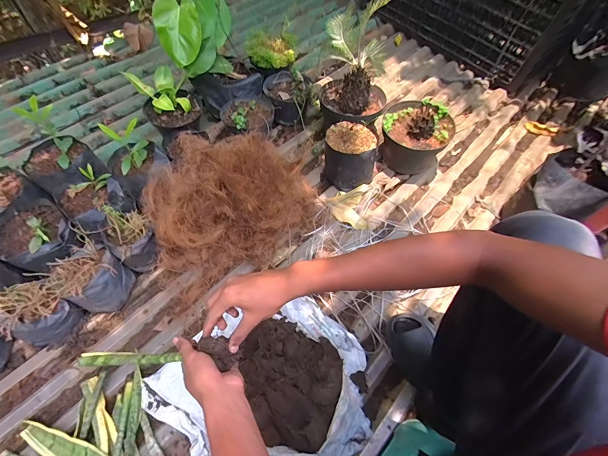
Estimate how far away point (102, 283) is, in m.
0.69
